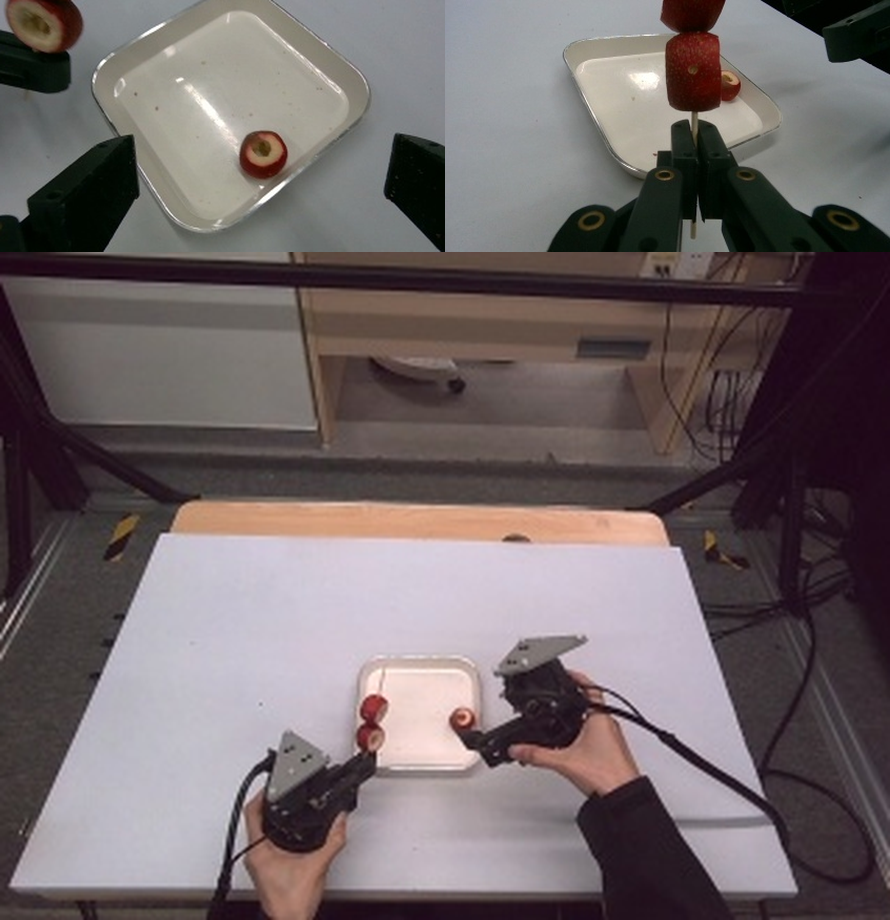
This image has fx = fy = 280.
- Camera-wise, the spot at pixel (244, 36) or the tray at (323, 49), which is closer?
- the tray at (323, 49)
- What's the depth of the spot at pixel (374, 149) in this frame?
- 17.5 cm
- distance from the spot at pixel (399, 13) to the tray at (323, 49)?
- 8.9 cm
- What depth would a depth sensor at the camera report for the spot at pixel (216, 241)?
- 16.1 cm
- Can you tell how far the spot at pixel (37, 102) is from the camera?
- 21.9 cm
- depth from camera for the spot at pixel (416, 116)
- 18.2 cm
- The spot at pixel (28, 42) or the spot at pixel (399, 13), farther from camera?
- the spot at pixel (399, 13)
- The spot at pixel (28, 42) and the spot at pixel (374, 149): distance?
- 20.5 cm
